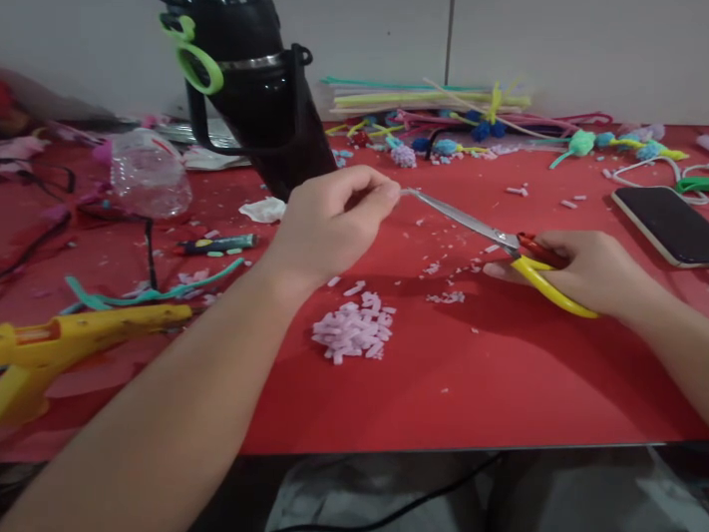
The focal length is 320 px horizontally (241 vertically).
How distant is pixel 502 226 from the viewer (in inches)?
13.46

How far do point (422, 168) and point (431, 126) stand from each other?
0.385 ft

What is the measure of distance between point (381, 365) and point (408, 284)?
0.101 metres

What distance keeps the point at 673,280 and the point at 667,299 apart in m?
0.122

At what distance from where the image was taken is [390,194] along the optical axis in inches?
9.10

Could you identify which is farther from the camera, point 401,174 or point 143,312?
point 401,174

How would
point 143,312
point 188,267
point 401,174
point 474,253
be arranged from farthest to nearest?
point 401,174 > point 188,267 > point 474,253 > point 143,312

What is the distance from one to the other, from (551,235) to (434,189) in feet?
0.660

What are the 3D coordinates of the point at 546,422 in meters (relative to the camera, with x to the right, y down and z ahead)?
(0.131, 0.143, 0.195)

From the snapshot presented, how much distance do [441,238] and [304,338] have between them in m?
0.187

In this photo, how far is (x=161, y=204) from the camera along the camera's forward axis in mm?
422

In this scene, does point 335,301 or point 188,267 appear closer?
point 335,301

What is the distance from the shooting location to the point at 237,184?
482 millimetres

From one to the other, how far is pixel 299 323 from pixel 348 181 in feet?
0.538

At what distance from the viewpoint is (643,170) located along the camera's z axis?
0.382 m

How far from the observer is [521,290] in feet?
0.887

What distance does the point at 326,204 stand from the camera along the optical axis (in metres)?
0.210

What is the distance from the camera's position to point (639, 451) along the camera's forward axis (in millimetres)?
237

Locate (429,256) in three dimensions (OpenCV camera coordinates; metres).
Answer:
(0.078, -0.014, 0.325)

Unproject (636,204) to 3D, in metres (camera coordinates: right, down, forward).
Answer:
(0.330, -0.099, 0.318)

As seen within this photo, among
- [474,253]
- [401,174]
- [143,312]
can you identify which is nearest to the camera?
[143,312]

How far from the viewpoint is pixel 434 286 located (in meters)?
0.296
